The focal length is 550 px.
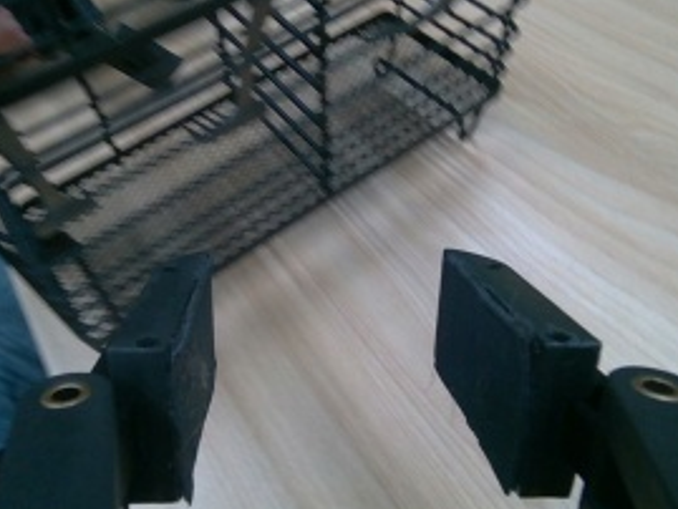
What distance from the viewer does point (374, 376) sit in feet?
0.670

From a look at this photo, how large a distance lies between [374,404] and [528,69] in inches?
7.83

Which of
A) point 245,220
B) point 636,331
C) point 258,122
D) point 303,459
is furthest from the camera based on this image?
point 258,122

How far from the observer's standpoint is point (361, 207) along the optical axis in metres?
0.248

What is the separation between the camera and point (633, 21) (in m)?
0.316

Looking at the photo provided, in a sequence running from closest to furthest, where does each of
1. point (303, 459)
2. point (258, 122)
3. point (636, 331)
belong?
point (303, 459) → point (636, 331) → point (258, 122)

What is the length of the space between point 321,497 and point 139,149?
18.7cm

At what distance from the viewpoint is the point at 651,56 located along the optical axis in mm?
299

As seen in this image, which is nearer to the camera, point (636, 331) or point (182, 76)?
point (636, 331)

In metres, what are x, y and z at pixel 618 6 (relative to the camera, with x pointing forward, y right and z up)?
(0.325, 0.156, 0.140)

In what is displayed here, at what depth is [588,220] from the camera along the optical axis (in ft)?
0.792

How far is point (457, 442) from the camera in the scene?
0.191 meters

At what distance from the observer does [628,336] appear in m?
0.212

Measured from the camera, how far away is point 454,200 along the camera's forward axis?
249mm

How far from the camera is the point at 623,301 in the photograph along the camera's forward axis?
22.0 centimetres

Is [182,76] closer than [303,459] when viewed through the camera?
No

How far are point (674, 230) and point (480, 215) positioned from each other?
76mm

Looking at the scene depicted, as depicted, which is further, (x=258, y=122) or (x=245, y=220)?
(x=258, y=122)

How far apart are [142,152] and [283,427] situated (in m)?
0.158

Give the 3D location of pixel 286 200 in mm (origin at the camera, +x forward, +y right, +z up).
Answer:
(250, -25, 25)

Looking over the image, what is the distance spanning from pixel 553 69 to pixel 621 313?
0.142 meters

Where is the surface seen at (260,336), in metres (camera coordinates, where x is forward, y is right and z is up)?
(0.214, -0.031, -0.032)

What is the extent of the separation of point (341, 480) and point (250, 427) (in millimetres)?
36
